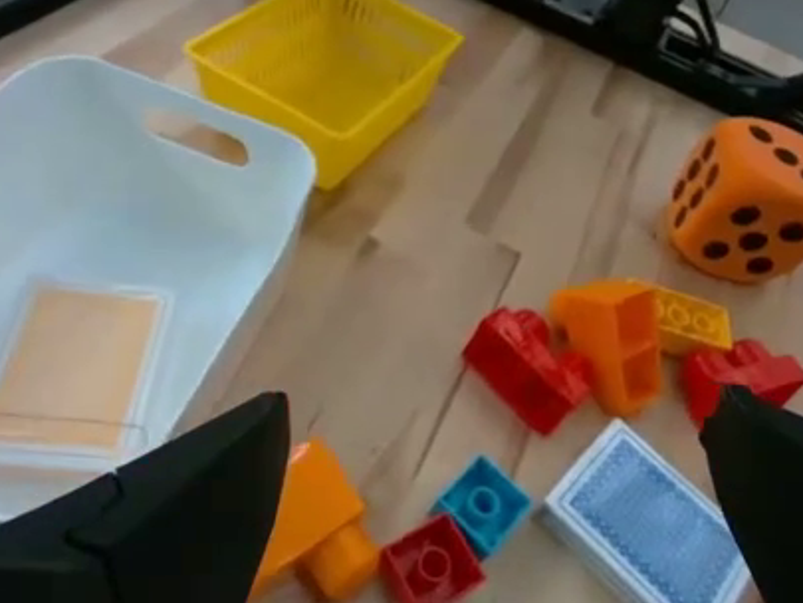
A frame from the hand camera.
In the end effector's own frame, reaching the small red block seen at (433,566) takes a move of 1.3cm to the left, 13.7cm down and 11.5cm forward.
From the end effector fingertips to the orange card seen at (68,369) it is 22.9cm.
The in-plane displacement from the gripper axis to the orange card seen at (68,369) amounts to 16.6cm to the left and 6.2cm down.
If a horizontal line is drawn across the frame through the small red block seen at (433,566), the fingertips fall above it.
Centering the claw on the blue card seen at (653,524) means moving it 8.8cm to the right and 14.2cm down.
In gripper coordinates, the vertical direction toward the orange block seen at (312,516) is down.
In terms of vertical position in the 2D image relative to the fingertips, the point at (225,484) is further down.
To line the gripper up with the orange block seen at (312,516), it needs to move 6.0cm to the left.
